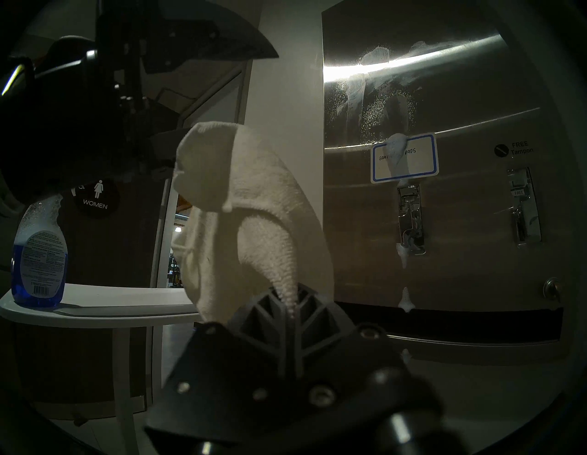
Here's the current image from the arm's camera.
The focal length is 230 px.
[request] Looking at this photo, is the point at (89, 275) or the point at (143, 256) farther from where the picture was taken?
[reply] The point at (143, 256).
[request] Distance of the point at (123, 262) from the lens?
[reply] 1.41 meters.
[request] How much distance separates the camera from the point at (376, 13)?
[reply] 0.34 meters.
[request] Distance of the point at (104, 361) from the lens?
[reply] 1.20 meters.
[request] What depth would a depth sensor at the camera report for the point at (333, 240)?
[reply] 0.32 meters.
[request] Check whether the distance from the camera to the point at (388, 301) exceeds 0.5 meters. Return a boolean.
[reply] False
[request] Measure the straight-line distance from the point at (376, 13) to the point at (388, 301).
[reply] 0.50 meters.
